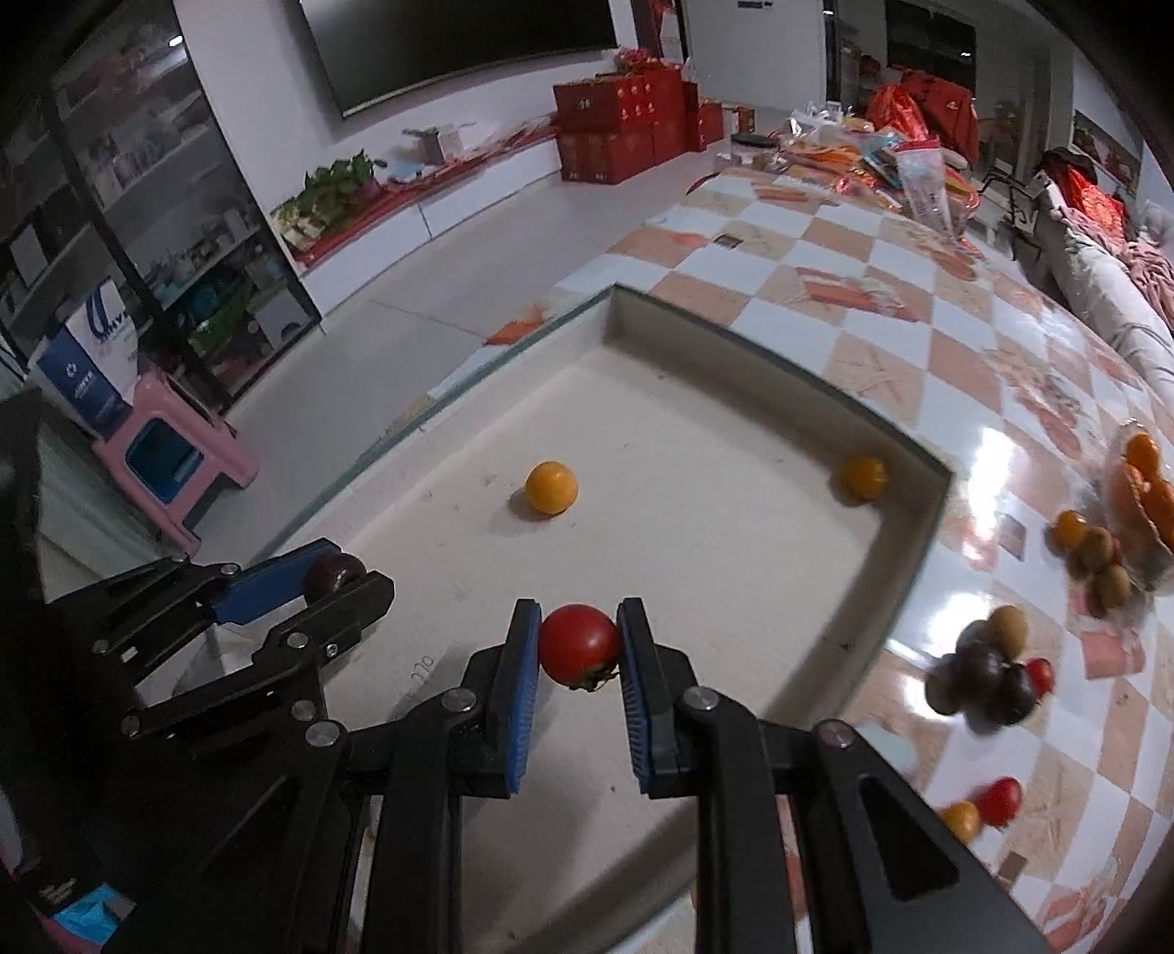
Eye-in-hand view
What width must the gripper clear to close on the tan round fruit @ (552, 485) (centimetres)?
Answer: 2.3
I want to know how far the red cherry tomato @ (577, 637) is from the camera. In centimetres, please.
Answer: 11.0
How far away does the tan round fruit @ (552, 485) sit from the point where this was shot (centimetres)?
Answer: 18.8
